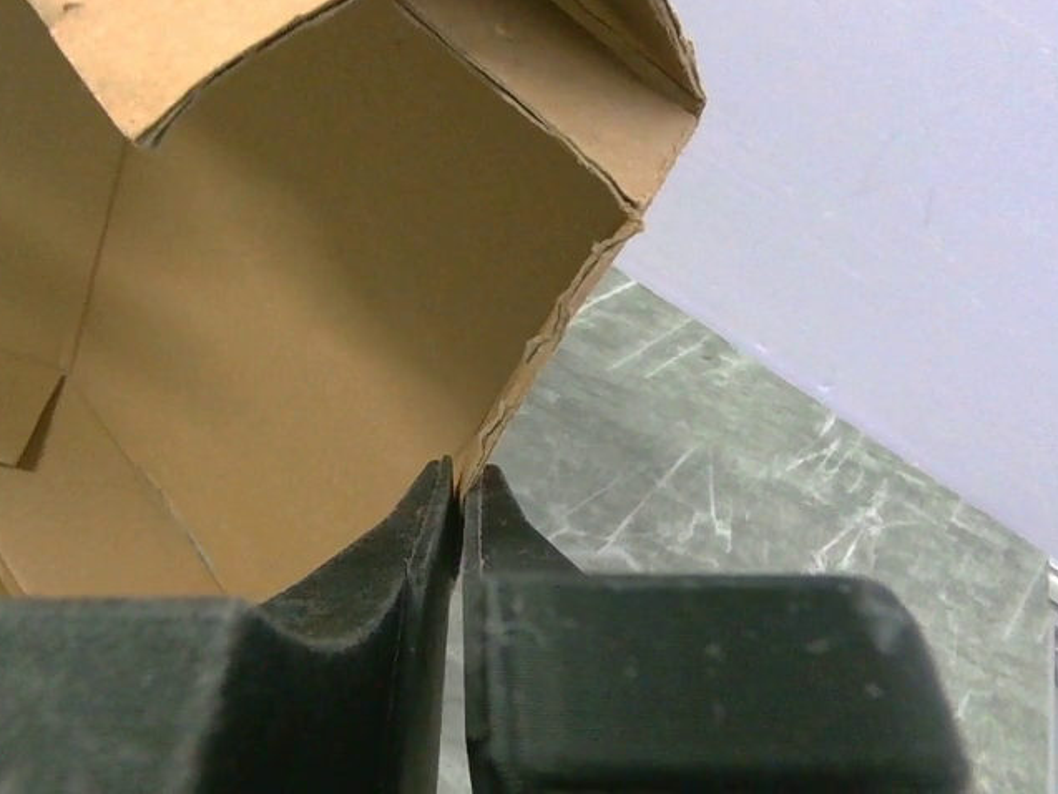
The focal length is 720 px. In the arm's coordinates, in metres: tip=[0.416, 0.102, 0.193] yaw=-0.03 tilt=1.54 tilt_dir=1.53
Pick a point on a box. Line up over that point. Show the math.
Box: pixel (198, 238)
Where the gripper would land: (344, 705)
Offset right in the picture ≈ -0.079 m
Offset up in the picture ≈ 0.105 m
Picture right, in the arm's axes = (cos(yaw), sin(yaw)) = (cos(-0.03), sin(-0.03)) = (1.000, -0.030)
Picture up, in the arm's axes = (-sin(yaw), cos(yaw)) = (0.030, 1.000)
Move = offset right × picture right + offset up × picture up = -0.079 × (1.000, -0.030) + 0.105 × (0.030, 1.000) = (-0.076, 0.107) m
Target = tip + move = (0.416, 0.102) + (-0.076, 0.107) = (0.340, 0.209) m
Distance to move = √((-0.076)² + 0.107²) = 0.131 m
Lined up before moving (within 0.02 m)? 0.131 ≥ 0.02, so no
